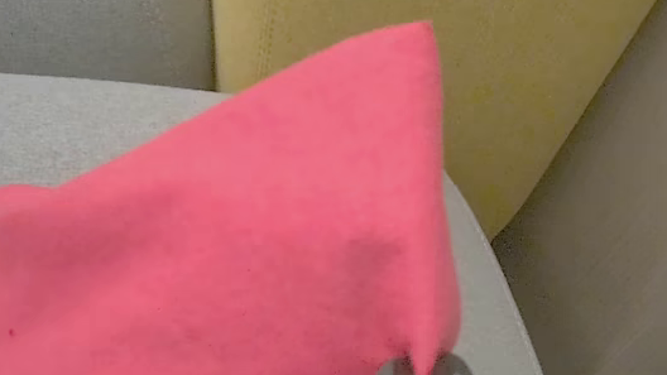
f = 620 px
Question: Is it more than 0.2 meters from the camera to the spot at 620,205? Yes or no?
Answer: Yes

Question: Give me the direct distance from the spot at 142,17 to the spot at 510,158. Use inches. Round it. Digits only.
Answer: 12

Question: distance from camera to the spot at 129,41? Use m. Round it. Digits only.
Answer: 0.51

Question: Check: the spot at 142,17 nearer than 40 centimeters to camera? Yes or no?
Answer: No

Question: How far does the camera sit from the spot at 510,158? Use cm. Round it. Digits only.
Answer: 53

